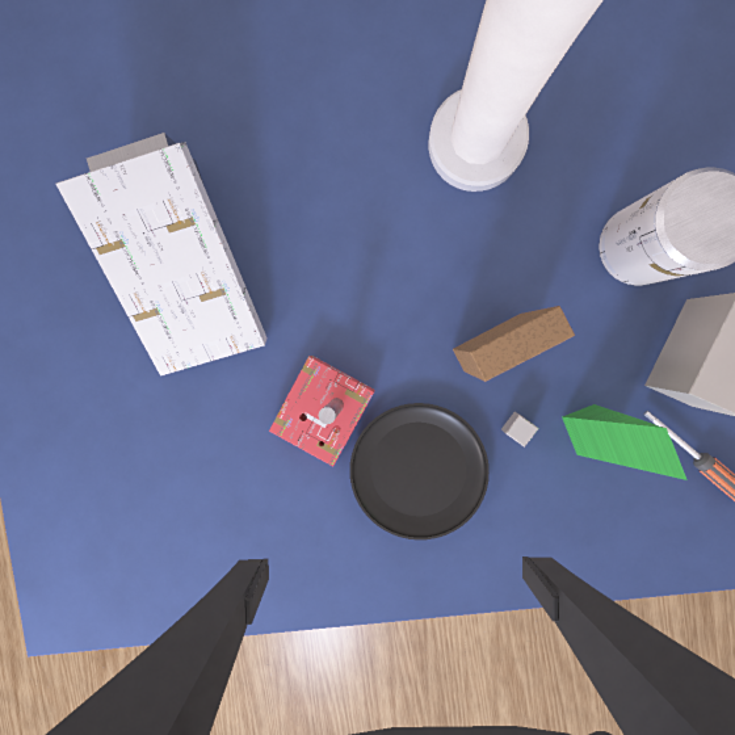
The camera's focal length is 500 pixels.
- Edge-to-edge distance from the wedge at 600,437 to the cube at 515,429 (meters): 0.029 m
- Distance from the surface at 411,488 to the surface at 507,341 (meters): 0.197 m
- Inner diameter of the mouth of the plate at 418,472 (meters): 0.129 m
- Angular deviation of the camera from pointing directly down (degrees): 5°
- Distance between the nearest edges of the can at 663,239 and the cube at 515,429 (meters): 0.156 m
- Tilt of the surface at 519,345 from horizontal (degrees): 0°
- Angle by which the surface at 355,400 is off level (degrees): 0°
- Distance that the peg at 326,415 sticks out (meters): 0.065 m
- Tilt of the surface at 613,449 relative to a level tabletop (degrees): 76°
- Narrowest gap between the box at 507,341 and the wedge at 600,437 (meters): 0.083 m
